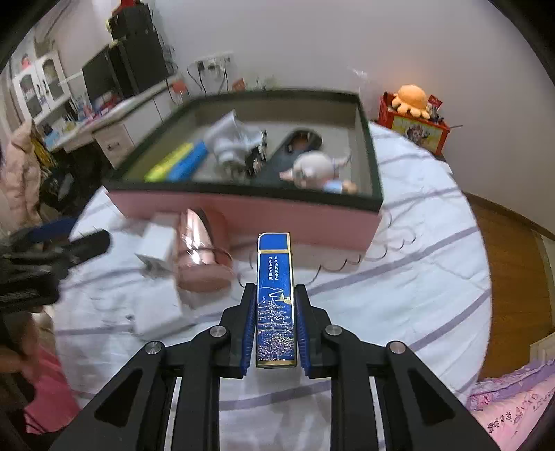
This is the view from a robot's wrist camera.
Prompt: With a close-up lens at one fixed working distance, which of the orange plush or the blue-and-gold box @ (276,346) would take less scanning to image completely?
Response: the blue-and-gold box

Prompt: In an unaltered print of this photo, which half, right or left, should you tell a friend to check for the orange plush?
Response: right

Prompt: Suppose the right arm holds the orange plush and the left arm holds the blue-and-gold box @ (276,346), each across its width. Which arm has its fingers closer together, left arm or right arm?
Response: left arm

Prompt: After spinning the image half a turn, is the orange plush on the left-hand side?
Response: yes

